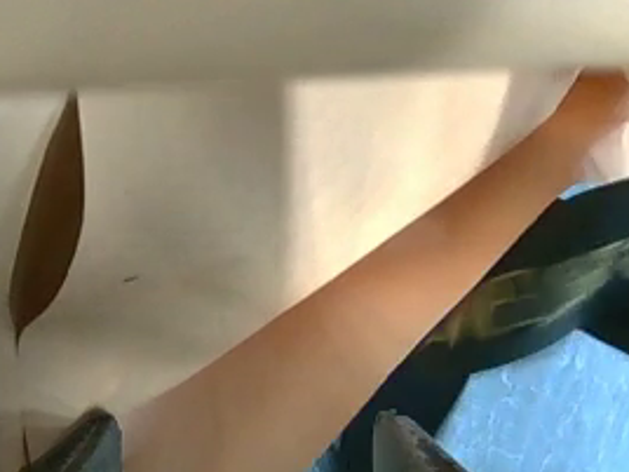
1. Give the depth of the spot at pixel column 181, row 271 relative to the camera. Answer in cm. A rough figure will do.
The spot at pixel column 181, row 271 sits about 14 cm away.
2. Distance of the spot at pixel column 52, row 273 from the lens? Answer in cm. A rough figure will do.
12 cm.
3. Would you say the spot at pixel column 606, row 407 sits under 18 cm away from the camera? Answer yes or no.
no
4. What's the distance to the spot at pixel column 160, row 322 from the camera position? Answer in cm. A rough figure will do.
That's 14 cm.
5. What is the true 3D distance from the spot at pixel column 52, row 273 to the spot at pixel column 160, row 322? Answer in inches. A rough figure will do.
approx 1 in
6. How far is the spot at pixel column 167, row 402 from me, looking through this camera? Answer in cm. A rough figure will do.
15 cm or so.
